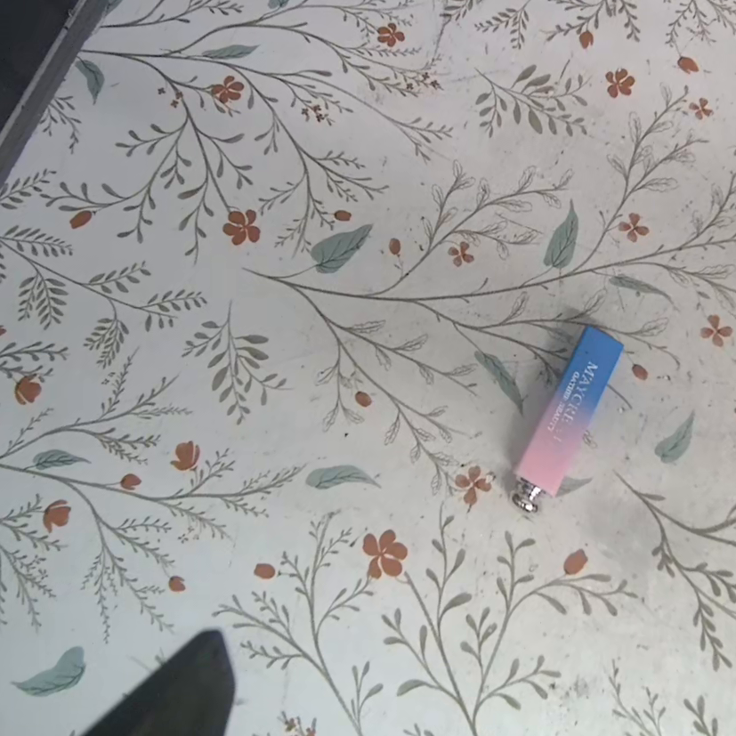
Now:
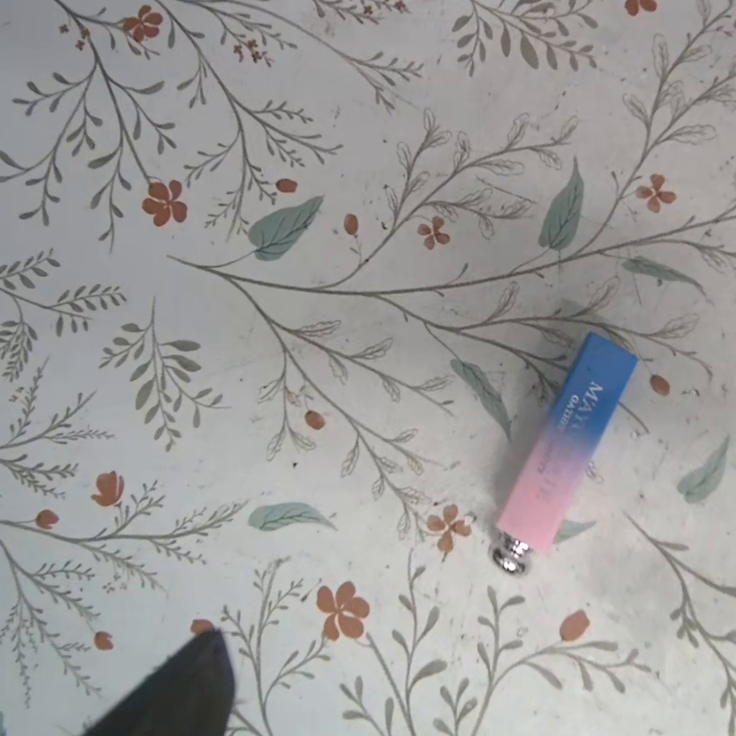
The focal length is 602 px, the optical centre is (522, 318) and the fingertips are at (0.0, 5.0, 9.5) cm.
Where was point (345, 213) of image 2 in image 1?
[390, 237]
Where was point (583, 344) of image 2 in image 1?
[580, 339]
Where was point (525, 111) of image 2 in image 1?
[532, 164]
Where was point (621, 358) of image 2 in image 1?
[612, 347]
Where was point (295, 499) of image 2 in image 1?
[345, 463]
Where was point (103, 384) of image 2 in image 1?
[184, 369]
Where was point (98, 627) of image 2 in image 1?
[172, 572]
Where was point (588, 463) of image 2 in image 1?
[584, 432]
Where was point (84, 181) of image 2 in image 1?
[174, 208]
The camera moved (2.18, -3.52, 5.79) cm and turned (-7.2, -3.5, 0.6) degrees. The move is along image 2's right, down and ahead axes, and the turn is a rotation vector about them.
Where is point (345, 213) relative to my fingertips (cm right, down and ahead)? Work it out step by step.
In image 1: (390, 237)
Lens distortion: small
Corrected for the turn = (390, 237) rotated by (7.2, 3.5, -0.6) degrees = (424, 161)
Disparity in x = 424 - 345 = 79 px
Pixels from centre = 424 - 522 = -98 px
Depth = (focal length × move right - pixels from centre × move ahead) / disparity = (602 × 2.18 - (-98) × 5.79) / 79 = (1312.36 - (-567.42)) / 79 = 1879.78 / 79 = 23.8 cm
Right of the camera ≈ -7.0 cm
Down from the camera ≈ -3.9 cm
Offset = (right, down, depth) - fingertips = (-7.0, -3.9, 23.8) - (0.0, 5.0, 9.5) = (-7.0, -8.9, 14.3) cm
Is that point where the fingertips would close? no
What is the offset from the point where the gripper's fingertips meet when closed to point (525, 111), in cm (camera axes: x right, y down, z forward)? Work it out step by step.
In image 1: (532, 164)
Lens distortion: small
Corrected for the turn = (532, 164) rotated by (7.2, 3.5, -0.6) degrees = (568, 79)
Disparity in x = 568 - 525 = 43 px
Pixels from centre = 568 - 522 = 46 px
Depth = (focal length × move right - pixels from centre × move ahead) / disparity = (602 × 2.18 - 46 × 5.79) / 43 = (1312.36 - 266.34) / 43 = 1046.02 / 43 = 24.3 cm
Right of the camera ≈ 0.1 cm
Down from the camera ≈ -7.8 cm
Offset = (right, down, depth) - fingertips = (0.1, -7.8, 24.3) - (0.0, 5.0, 9.5) = (0.1, -12.8, 14.8) cm
Is that point where the fingertips would close? no
